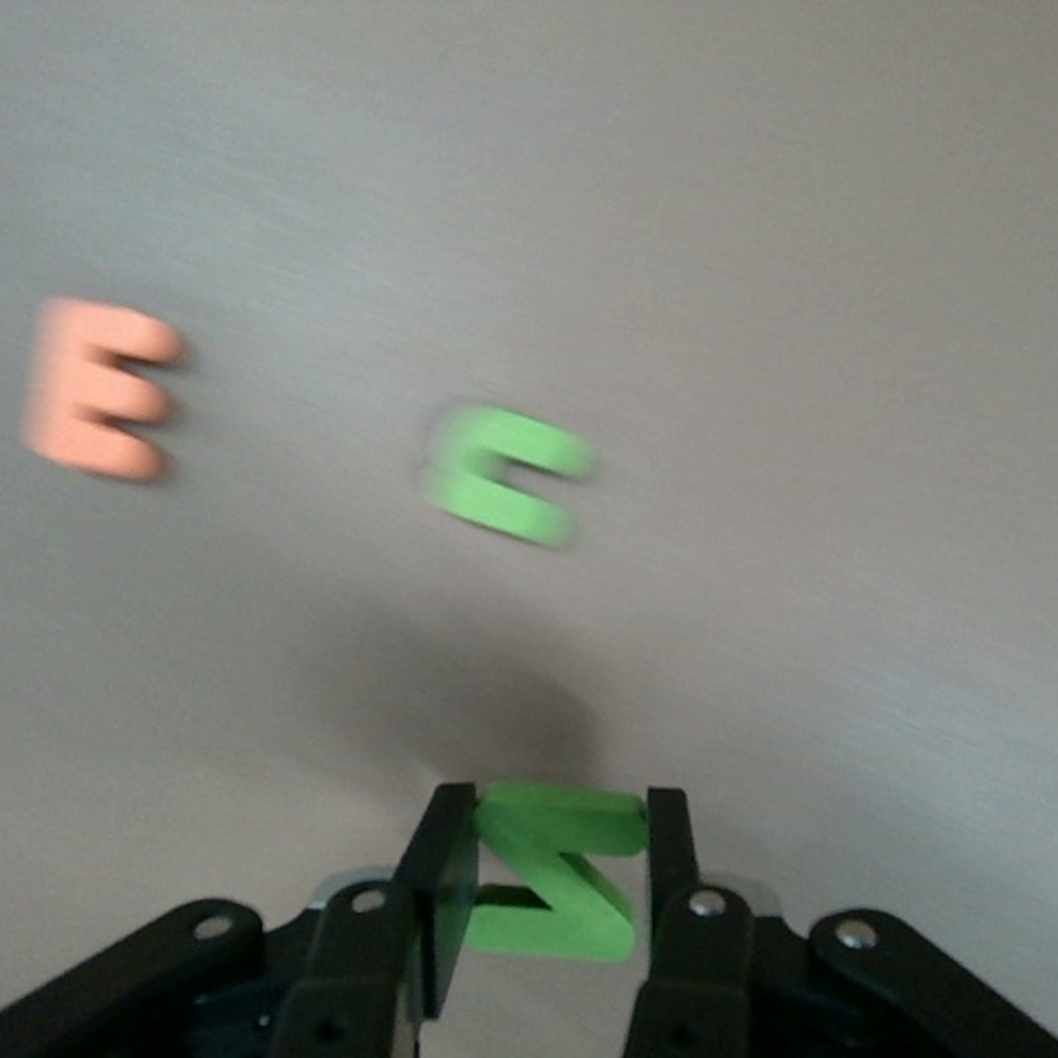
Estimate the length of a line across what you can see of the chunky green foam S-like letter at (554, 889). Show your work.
Actual size ≈ 3.1 cm
Edge pixels: (549, 954), (564, 787)
Size in the image = √((564 - 549)² + (954 - 787)²) = 168 px
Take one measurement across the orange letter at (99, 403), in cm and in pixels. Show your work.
Actual size ≈ 3.2 cm
Edge pixels: (89, 470), (114, 307)
Size in the image = √((114 - 89)² + (470 - 307)²) = 165 px
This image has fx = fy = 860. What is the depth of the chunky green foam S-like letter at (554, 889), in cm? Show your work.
Distance = focal length · actual size / size in the image = 860 · 3.1 / 168 = 15.9 cm
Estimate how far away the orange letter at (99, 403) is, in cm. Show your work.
Distance = focal length · actual size / size in the image = 860 · 3.2 / 165 = 16.7 cm
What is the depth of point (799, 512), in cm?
18.0
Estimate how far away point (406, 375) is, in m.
0.172
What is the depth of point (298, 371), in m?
0.170
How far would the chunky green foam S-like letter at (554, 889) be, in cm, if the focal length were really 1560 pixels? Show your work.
Distance = focal length · actual size / size in the image = 1560 · 3.1 / 168 = 28.8 cm
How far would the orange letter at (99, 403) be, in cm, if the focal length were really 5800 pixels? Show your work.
Distance = focal length · actual size / size in the image = 5800 · 3.2 / 165 = 112.5 cm
